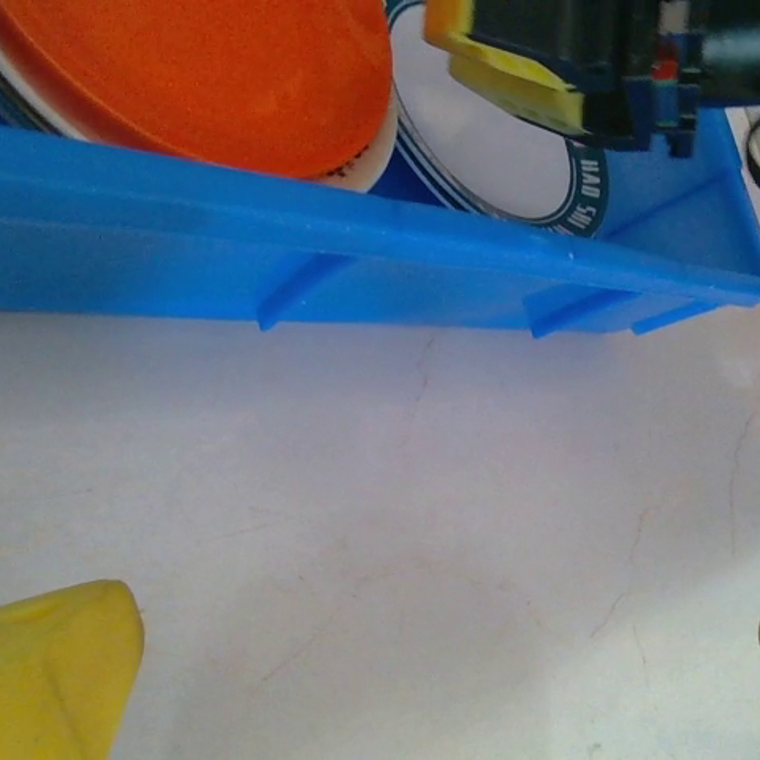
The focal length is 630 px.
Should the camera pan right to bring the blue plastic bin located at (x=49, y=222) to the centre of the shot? No.
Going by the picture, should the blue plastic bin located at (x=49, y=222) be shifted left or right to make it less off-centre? Right.
